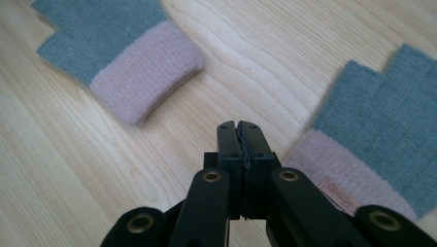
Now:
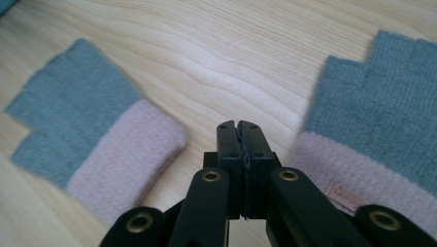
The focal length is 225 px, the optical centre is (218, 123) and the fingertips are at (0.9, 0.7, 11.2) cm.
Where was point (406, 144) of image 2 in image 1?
[399, 157]
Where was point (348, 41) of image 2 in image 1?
[372, 48]
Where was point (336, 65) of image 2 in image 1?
[355, 70]
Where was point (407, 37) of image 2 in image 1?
[428, 56]
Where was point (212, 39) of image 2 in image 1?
[240, 18]
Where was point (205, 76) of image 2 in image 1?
[227, 55]
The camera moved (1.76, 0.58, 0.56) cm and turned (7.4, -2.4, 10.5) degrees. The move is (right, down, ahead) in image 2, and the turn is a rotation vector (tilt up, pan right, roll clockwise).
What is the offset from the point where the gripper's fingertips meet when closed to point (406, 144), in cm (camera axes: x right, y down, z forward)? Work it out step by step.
Same point in image 1: (399, 157)
Lens distortion: small
Corrected for the turn = (399, 157) rotated by (-7.4, 2.4, -10.5) degrees = (425, 152)
Shift in x = 425 − 406 = 19 px
Pixels from centre = 425 − 218 = 207 px
Depth = (focal length × move right − pixels from centre × move ahead) ÷ shift = (225 × 1.76 − 207 × 0.56) ÷ 19 = (396 − 115.92) ÷ 19 = 280.08 ÷ 19 = 14.7 cm
Right of the camera = (x − centre x) × depth ÷ focal length = (406 − 218) × 14.7 ÷ 225 = 12.3 cm
Down from the camera = (y − centre y) × depth ÷ focal length = (144 − 123) × 14.7 ÷ 225 = 1.4 cm
From the fingertips = (right, down, depth) − fingertips = (12.3, 1.4, 14.7) − (0.9, 0.7, 11.2) = (11.4, 0.7, 3.5) cm
Between the fingers? no
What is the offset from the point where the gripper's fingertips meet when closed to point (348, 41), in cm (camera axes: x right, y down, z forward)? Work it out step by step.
Same point in image 1: (372, 48)
Lens distortion: small
Corrected for the turn = (372, 48) rotated by (-7.4, 2.4, -10.5) degrees = (366, 50)
Shift in x = 366 − 348 = 18 px
Pixels from centre = 366 − 218 = 148 px
Depth = (focal length × move right − pixels from centre × move ahead) ÷ shift = (225 × 1.76 − 148 × 0.56) ÷ 18 = (396 − 82.88) ÷ 18 = 313.12 ÷ 18 = 17.4 cm
Right of the camera ≈ 10.2 cm
Down from the camera ≈ -6.4 cm
From the fingertips = (right, down, depth) − fingertips = (10.2, -6.4, 17.4) − (0.9, 0.7, 11.2) = (9.3, -7.1, 6.2) cm
Between the fingers? no
